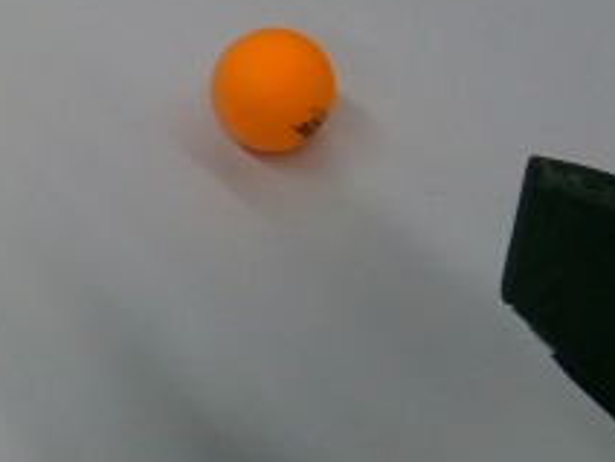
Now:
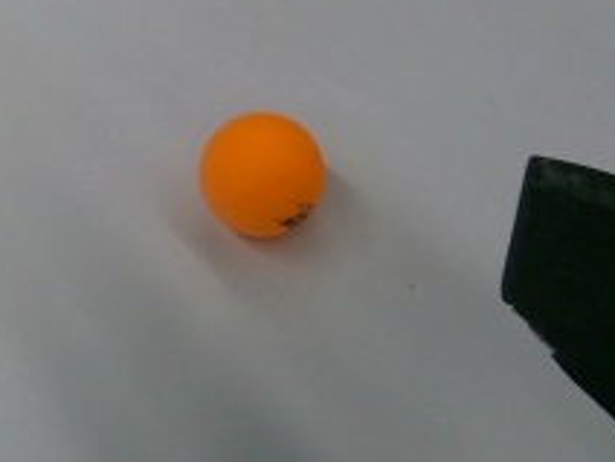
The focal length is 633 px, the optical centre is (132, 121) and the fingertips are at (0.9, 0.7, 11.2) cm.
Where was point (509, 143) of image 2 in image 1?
[515, 60]
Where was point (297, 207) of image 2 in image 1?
[310, 113]
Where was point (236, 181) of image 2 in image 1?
[247, 93]
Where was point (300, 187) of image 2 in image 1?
[312, 95]
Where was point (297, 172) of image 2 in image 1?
[308, 78]
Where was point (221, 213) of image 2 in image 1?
[233, 127]
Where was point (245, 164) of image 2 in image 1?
[256, 76]
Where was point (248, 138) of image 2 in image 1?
[259, 52]
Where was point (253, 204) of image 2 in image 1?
[266, 114]
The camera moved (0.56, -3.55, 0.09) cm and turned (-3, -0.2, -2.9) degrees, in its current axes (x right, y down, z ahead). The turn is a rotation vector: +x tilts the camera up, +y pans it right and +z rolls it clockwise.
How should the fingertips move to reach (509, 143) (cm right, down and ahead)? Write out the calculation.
Same point in image 1: (515, 60)
Lens distortion: small
With the camera's turn undone = (515, 60) rotated by (3, 0.2, 2.9) degrees = (524, 46)
Parallax in y = 46 - 143 = -97 px
Pixels from centre = 46 - 121 = -75 px
Depth = (focal length * move down - pixels from centre * move ahead) / parallax = (633 * (-3.55) - (-75) * 0.09) / (-97) = (-2247.15 - (-6.75)) / (-97) = -2240.4 / (-97) = 23.1 cm
Right of the camera = (x - centre x) * depth / focal length = (509 - 132) * 23.1 / 633 = 13.8 cm
Down from the camera = (y - centre y) * depth / focal length = (143 - 121) * 23.1 / 633 = 0.8 cm
From the fingertips = (right, down, depth) - fingertips = (13.8, 0.8, 23.1) - (0.9, 0.7, 11.2) = (12.9, 0.1, 11.9) cm
Would the fingertips close on that exact spot? no
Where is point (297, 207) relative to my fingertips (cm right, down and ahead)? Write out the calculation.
Same point in image 1: (310, 113)
Lens distortion: small
With the camera's turn undone = (310, 113) rotated by (3, 0.2, 2.9) degrees = (314, 89)
Parallax in y = 89 - 207 = -118 px
Pixels from centre = 89 - 121 = -32 px
Depth = (focal length * move down - pixels from centre * move ahead) / parallax = (633 * (-3.55) - (-32) * 0.09) / (-118) = (-2247.15 - (-2.88)) / (-118) = -2244.27 / (-118) = 19.0 cm
Right of the camera = (x - centre x) * depth / focal length = (297 - 132) * 19.0 / 633 = 5.0 cm
Down from the camera = (y - centre y) * depth / focal length = (207 - 121) * 19.0 / 633 = 2.6 cm
From the fingertips = (right, down, depth) - fingertips = (5.0, 2.6, 19.0) - (0.9, 0.7, 11.2) = (4.1, 1.9, 7.8) cm
Would the fingertips close on that exact spot? no
